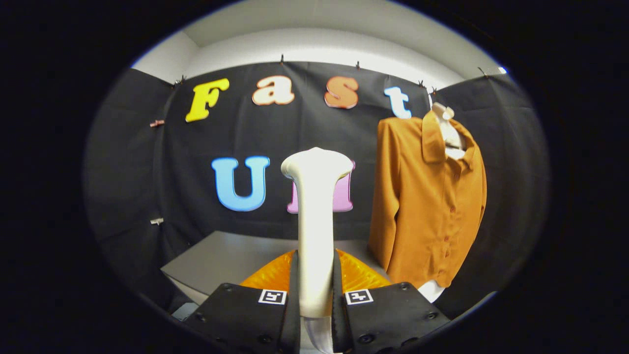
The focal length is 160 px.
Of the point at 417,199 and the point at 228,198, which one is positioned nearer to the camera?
the point at 417,199

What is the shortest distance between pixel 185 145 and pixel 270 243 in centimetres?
80.2

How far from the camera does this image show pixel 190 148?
2.225ft

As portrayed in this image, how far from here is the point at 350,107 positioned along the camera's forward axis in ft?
2.696

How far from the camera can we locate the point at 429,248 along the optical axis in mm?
313

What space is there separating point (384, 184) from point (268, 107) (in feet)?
2.460

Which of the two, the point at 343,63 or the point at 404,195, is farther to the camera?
the point at 343,63

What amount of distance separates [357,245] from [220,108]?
99.1cm

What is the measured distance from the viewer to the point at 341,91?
2.609ft

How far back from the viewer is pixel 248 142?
754mm

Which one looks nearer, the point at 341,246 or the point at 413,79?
the point at 341,246

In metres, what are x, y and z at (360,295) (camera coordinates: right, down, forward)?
(0.022, 0.066, 0.062)

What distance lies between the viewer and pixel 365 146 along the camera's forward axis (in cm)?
87.1

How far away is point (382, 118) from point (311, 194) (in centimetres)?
95.0

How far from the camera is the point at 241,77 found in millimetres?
674

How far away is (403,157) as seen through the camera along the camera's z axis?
0.314 m

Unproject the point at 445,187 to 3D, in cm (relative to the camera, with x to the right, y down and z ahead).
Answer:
(32.5, 1.2, 31.4)

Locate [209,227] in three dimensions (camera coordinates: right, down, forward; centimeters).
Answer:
(-64.2, 30.0, 76.0)

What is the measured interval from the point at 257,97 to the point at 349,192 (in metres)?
0.802

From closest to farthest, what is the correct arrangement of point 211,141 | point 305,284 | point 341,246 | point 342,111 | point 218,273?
point 305,284 → point 218,273 → point 341,246 → point 211,141 → point 342,111

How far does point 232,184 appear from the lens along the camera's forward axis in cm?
76.2

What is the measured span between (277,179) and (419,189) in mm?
665

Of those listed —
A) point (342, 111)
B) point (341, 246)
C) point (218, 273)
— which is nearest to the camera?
point (218, 273)
